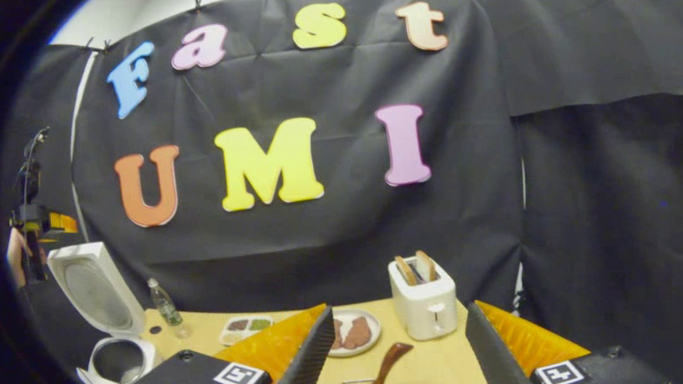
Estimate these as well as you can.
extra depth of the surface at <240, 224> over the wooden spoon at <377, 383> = 0.547 meters
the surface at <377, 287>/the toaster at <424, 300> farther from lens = The surface at <377, 287>
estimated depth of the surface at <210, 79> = 0.829 meters
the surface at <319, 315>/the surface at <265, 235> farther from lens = The surface at <265, 235>
